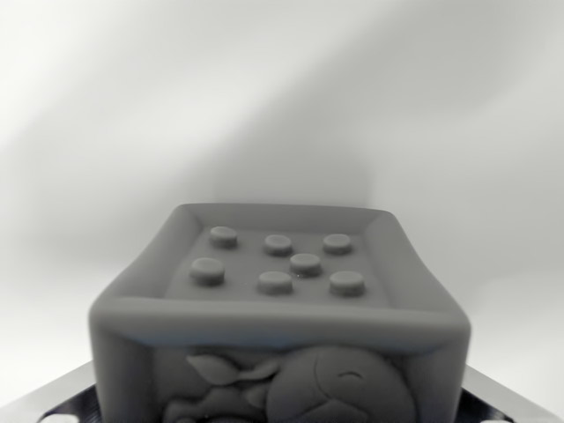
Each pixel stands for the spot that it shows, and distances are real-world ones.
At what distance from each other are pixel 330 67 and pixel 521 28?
45mm

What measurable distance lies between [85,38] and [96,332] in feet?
0.235

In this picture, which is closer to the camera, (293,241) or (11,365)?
(293,241)

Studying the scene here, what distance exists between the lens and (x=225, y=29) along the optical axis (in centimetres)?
10.5

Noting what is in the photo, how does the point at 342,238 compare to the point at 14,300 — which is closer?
the point at 342,238

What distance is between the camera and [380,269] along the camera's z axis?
8.7 centimetres

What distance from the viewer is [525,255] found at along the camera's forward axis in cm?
12.2

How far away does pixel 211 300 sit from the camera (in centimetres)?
7.1

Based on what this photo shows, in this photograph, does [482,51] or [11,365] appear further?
[11,365]

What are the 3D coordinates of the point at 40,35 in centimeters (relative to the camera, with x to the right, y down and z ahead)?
(-5.8, -4.2, 10.5)

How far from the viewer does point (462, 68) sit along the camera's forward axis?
107mm

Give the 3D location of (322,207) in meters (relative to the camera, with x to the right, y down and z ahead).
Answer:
(0.008, -0.001, 0.109)

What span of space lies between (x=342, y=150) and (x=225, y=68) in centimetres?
3.5

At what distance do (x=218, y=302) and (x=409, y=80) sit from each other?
7.2 cm

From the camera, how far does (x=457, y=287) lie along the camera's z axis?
0.411 ft

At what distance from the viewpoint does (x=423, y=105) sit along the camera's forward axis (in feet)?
0.361

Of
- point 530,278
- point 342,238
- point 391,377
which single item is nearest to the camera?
point 391,377

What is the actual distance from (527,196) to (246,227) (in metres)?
0.074

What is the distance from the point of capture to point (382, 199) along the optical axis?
11.7cm

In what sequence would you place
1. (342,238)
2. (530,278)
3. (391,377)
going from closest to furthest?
(391,377)
(342,238)
(530,278)

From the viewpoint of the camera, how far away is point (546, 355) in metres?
0.132

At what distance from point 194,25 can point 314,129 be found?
0.037 metres

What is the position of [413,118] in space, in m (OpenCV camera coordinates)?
(0.031, -0.023, 0.111)
